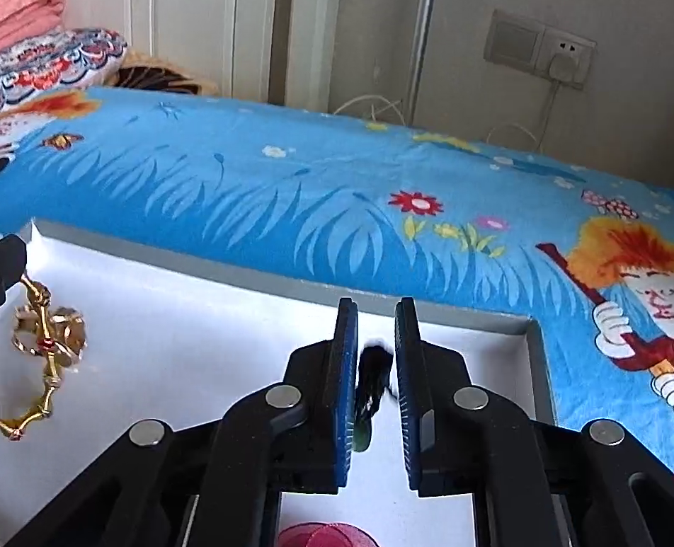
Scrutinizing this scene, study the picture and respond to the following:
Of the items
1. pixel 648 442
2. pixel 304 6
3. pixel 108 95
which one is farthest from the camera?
pixel 304 6

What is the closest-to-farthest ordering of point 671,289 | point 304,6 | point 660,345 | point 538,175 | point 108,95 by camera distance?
point 660,345, point 671,289, point 538,175, point 108,95, point 304,6

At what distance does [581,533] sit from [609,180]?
44.2cm

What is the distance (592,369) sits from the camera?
218mm

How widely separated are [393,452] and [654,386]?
0.166 metres

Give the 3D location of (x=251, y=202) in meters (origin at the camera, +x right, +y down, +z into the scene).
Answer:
(-0.062, -0.050, 0.308)

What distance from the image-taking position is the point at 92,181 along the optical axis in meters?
0.310

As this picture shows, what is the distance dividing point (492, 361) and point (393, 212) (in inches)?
5.56

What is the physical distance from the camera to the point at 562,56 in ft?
1.860

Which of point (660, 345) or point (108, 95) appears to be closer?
point (660, 345)

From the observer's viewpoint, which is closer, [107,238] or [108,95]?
[107,238]

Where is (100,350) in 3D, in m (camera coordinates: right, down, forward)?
(-0.121, 0.043, 0.198)

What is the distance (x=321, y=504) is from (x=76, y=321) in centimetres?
14.1

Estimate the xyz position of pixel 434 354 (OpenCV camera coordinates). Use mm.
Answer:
(21, 18, 92)

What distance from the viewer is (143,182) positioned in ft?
1.032

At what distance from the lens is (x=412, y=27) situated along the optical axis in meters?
0.644

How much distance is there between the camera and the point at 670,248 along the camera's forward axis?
1.022 feet

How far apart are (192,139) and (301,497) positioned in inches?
12.34

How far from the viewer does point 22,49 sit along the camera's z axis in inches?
24.00

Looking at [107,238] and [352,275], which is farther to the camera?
[352,275]

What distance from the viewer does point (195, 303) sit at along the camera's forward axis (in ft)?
0.726

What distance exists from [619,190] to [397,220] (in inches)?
10.35

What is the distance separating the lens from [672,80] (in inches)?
19.67
